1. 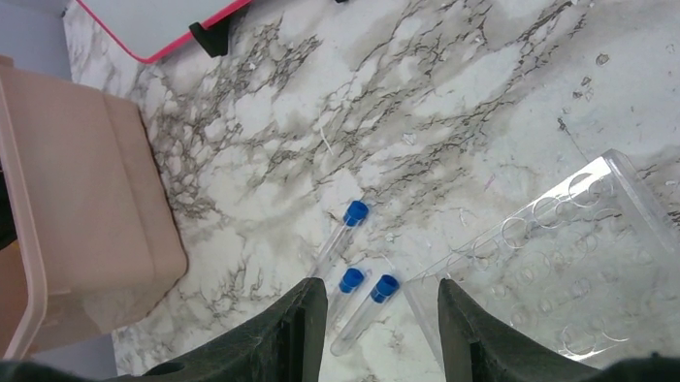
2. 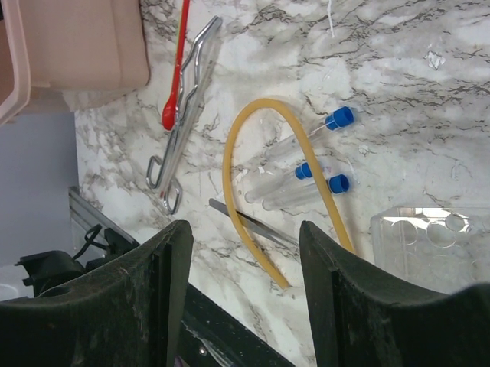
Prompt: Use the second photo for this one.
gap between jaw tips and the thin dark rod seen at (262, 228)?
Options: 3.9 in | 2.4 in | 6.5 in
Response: 6.5 in

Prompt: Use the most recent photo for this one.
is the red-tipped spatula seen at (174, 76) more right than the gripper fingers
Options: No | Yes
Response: No

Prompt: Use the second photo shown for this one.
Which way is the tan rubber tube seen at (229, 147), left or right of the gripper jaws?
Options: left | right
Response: left

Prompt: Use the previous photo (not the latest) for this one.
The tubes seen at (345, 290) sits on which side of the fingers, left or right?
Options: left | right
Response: left

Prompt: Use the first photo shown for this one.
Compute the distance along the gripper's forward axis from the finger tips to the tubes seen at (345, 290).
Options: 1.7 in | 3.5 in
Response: 3.5 in

